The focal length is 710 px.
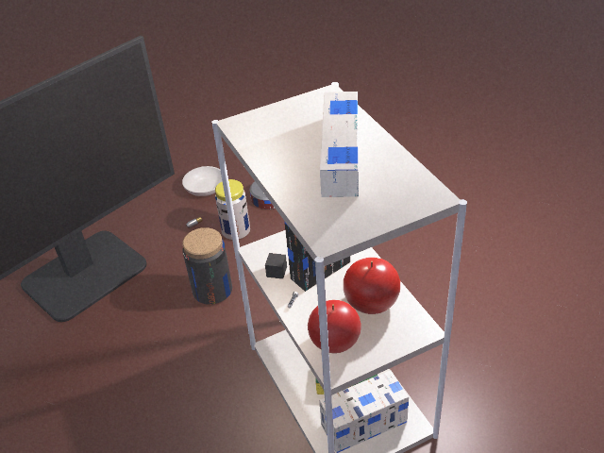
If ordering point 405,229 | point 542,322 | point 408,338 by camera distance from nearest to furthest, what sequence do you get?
1. point 405,229
2. point 408,338
3. point 542,322

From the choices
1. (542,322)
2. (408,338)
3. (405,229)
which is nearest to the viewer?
(405,229)

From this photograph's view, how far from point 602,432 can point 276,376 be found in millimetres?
542

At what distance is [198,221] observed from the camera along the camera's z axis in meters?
1.567

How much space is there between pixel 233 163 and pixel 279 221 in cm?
25.0

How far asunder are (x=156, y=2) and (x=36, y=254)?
1377 mm

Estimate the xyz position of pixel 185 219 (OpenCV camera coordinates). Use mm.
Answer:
(-261, -16, 1589)

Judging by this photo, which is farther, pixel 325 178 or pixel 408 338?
pixel 408 338

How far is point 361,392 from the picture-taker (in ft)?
3.678

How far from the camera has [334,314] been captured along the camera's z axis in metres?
0.934

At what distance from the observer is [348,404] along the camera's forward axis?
43.54 inches

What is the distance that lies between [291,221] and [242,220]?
2.269ft

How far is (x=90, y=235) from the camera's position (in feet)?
5.148

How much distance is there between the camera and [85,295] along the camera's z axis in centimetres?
141.9

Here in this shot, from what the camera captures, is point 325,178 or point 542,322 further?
point 542,322

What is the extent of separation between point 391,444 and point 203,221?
68.2 centimetres

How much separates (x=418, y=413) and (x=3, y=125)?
33.13 inches

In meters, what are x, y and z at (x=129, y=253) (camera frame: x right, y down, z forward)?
(-0.365, 0.057, 1.503)

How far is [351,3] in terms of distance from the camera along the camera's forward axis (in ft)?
7.726

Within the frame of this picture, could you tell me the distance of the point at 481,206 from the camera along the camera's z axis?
1561 mm

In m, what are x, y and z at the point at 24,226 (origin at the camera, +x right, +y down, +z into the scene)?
(-0.513, 0.001, 1.308)

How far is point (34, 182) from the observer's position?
50.49 inches
